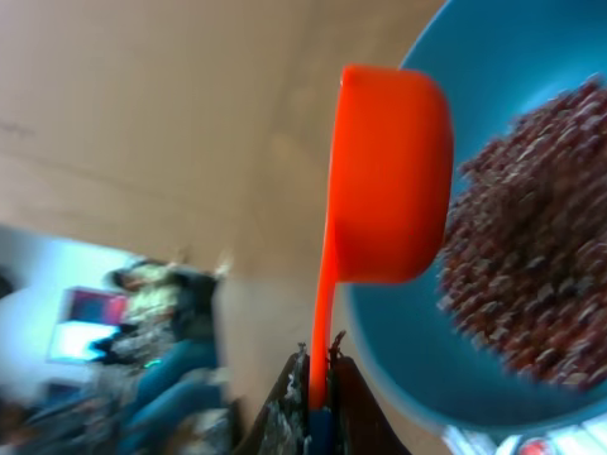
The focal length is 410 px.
Can you measure pixel column 33, row 19 to pixel column 393, row 105?
a. 165.7 cm
b. 50.0 cm
c. 301.7 cm
d. 91.0 cm
=> d.
how far away is pixel column 276, row 71 from the camera in this shot
a. 150.9 cm
b. 87.4 cm
=> b.
What's the distance from my viewpoint to pixel column 109, row 297?
a. 361.1 cm
b. 202.6 cm
c. 113.7 cm
d. 643.5 cm
=> a.
Which is the more distant of pixel column 229, row 327 and pixel column 393, row 105?
a. pixel column 393, row 105
b. pixel column 229, row 327
=> b.
Which of pixel column 368, row 76 and pixel column 481, row 94 is at the greater distance from the camera?
a. pixel column 481, row 94
b. pixel column 368, row 76
=> a.
